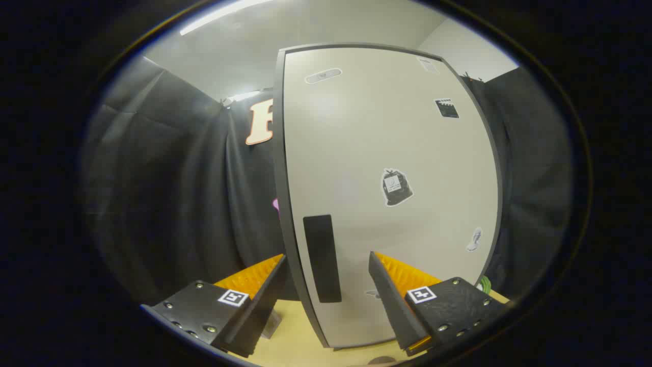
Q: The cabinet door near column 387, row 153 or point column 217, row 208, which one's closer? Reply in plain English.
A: The cabinet door near column 387, row 153 is the nearer one.
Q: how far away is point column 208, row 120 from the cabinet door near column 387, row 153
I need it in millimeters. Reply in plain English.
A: About 884 mm, straight-line.
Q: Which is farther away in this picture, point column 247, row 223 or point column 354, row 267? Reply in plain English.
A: The farther one is point column 247, row 223.
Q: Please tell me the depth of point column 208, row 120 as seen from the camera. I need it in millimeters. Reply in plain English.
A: Looks like 609 mm.
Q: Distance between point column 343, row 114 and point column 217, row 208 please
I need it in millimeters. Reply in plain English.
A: Roughly 743 mm.
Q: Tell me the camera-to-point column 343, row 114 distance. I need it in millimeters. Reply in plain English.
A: Around 195 mm.
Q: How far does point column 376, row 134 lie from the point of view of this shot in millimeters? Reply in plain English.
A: That's 191 mm.
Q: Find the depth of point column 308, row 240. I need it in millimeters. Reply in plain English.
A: Somewhere near 195 mm.
